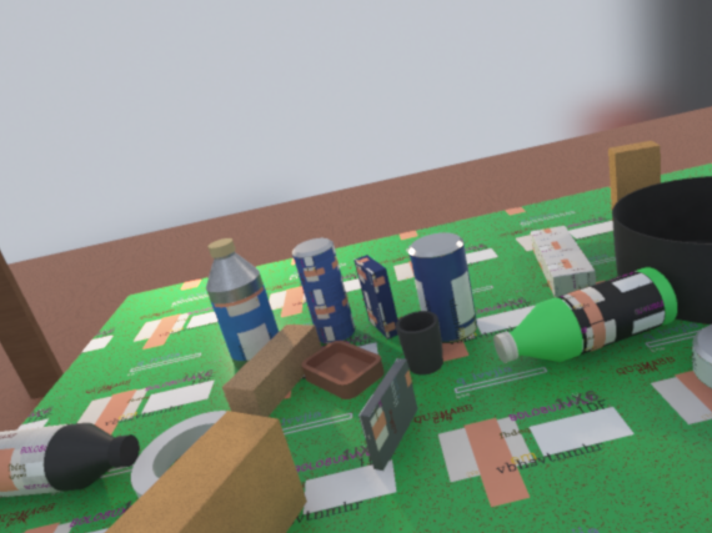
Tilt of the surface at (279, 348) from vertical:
90 deg
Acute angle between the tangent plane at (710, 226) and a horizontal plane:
87 deg
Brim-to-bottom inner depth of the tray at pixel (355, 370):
0.6 inches
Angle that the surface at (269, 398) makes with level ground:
90 deg
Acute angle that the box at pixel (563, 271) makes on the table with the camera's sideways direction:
82 deg
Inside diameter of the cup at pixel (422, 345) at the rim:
1.6 inches
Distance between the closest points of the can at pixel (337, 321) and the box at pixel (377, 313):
0.9 inches
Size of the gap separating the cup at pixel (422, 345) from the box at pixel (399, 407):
2.1 inches
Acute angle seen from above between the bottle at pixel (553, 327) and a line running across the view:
12 deg
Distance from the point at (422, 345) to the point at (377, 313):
4.7 inches
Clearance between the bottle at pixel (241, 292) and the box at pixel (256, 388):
0.6 inches
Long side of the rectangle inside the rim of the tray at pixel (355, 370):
3.0 inches
